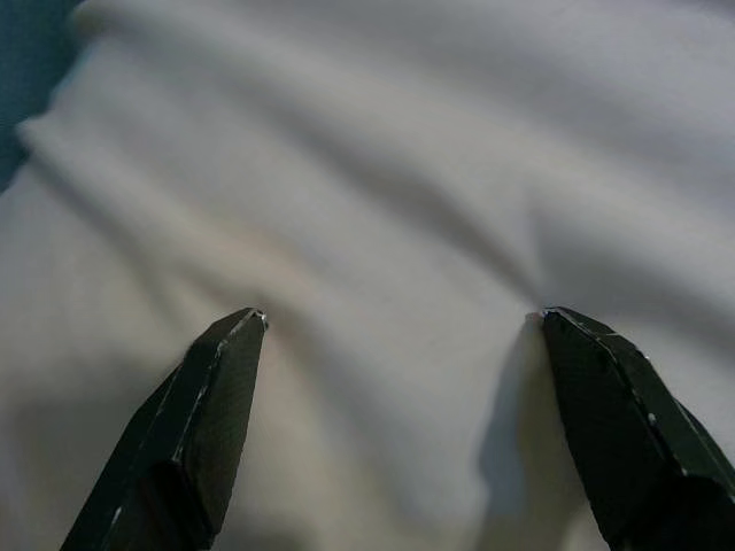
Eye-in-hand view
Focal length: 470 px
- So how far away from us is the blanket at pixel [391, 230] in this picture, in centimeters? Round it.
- Close to 11 centimeters.
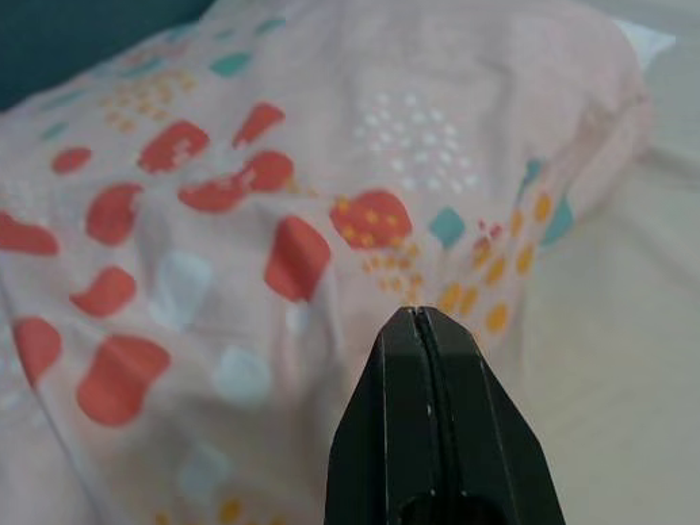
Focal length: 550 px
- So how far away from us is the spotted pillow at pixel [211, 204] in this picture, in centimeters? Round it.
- Close to 21 centimeters.
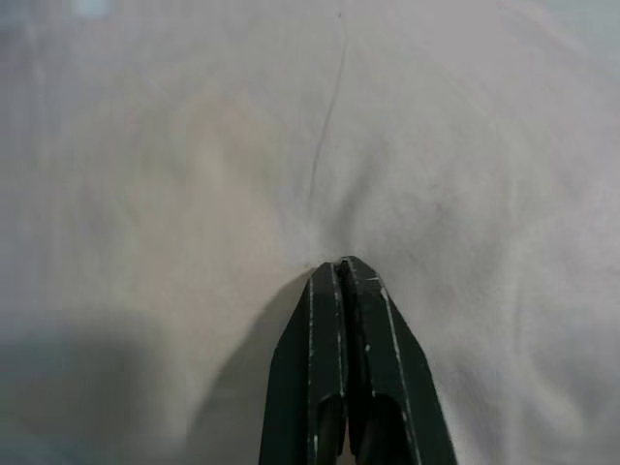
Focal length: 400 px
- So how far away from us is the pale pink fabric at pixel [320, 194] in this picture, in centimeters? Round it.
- Close to 12 centimeters.
